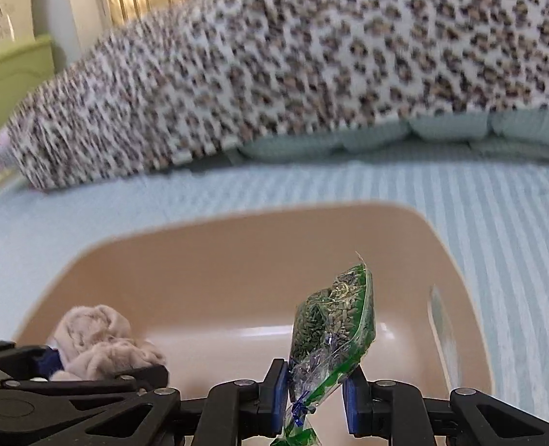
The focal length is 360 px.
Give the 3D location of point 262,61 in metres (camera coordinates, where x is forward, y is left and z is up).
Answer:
(0.535, 0.025, 0.256)

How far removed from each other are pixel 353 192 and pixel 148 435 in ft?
1.560

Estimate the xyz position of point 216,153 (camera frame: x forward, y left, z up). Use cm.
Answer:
(68.6, 11.2, 13.4)

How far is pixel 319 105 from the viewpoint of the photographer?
55.1 centimetres

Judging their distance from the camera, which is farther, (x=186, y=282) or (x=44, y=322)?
(x=186, y=282)

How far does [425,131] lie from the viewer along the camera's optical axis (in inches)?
23.17

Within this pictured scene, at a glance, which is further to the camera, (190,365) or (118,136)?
(118,136)

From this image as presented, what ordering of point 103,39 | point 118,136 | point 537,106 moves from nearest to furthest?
point 537,106, point 118,136, point 103,39

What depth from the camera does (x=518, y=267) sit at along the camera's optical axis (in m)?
0.319

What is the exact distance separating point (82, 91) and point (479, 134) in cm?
81.2

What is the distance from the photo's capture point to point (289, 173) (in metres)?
0.599

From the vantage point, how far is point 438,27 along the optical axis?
1.446 feet

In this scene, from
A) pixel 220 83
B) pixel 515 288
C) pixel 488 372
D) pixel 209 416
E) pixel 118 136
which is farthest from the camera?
pixel 118 136

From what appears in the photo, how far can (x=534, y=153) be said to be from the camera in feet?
1.681

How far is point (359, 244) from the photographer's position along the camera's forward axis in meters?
0.279

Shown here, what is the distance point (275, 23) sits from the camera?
514mm

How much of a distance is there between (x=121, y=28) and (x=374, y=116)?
63.1cm

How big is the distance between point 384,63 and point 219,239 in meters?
0.378

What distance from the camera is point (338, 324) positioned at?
0.373 feet

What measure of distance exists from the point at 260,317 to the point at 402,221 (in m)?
0.156

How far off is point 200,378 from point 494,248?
0.335 m

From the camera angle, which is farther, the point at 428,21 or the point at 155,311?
the point at 428,21

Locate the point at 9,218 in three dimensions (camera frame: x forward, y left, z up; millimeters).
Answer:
(766, 692, 46)
